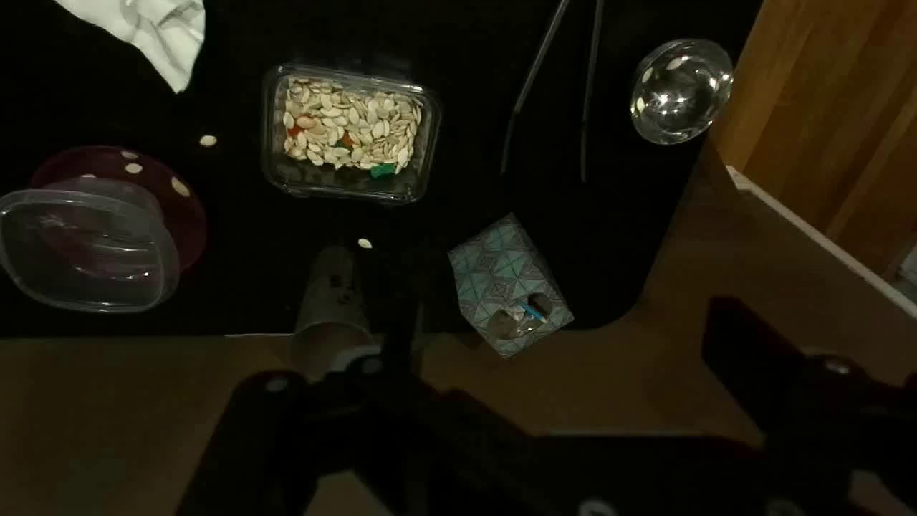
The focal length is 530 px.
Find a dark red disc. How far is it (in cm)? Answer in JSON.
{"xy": [188, 229], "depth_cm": 65.9}
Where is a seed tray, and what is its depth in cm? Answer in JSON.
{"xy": [327, 185], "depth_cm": 61.5}
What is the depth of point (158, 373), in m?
0.70
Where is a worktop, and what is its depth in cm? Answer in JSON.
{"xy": [251, 251], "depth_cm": 70.2}
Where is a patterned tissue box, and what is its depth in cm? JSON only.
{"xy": [501, 275], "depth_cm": 66.6}
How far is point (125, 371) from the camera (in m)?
0.70
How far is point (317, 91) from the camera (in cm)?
56.6
